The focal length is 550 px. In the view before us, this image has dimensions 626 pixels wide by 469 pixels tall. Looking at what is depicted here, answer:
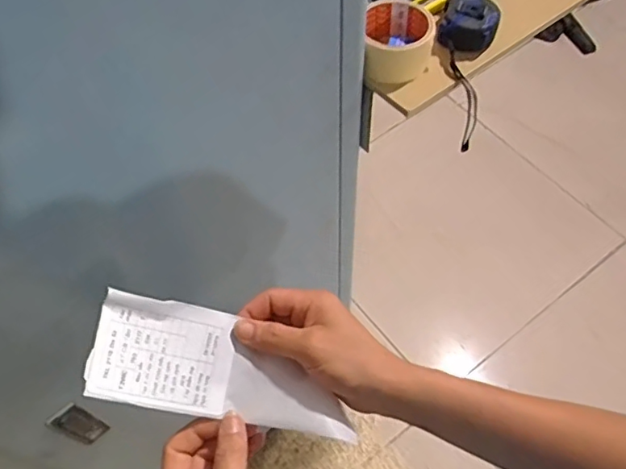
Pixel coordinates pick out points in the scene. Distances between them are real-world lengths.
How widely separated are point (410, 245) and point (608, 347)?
0.688m

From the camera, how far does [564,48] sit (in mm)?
2260

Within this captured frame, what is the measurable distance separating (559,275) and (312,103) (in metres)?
1.405

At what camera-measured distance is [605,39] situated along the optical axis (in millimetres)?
2234

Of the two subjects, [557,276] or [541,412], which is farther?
[557,276]

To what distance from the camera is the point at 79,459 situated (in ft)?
2.424

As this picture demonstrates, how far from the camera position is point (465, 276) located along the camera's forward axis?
1751 millimetres

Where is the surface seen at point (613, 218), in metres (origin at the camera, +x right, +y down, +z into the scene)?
(0.983, -0.051, 1.804)

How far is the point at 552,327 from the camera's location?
172.9 cm

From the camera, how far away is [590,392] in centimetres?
167.7

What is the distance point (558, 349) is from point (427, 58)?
1374 mm

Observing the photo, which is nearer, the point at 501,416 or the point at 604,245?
the point at 501,416

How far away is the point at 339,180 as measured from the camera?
746 mm

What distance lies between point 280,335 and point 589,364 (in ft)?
5.201

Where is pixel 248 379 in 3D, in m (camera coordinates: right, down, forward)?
(-0.051, 0.115, 0.436)

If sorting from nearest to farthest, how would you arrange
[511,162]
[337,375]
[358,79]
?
[337,375], [358,79], [511,162]

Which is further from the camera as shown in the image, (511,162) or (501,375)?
(511,162)

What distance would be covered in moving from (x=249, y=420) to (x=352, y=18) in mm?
383

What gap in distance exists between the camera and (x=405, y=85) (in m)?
0.631

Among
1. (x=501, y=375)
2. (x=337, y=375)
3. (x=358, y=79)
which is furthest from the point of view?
(x=501, y=375)

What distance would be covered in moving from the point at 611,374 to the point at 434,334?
0.545 metres

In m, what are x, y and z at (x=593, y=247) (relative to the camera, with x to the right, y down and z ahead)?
(0.902, 0.043, 1.774)

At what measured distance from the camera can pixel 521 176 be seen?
1875mm
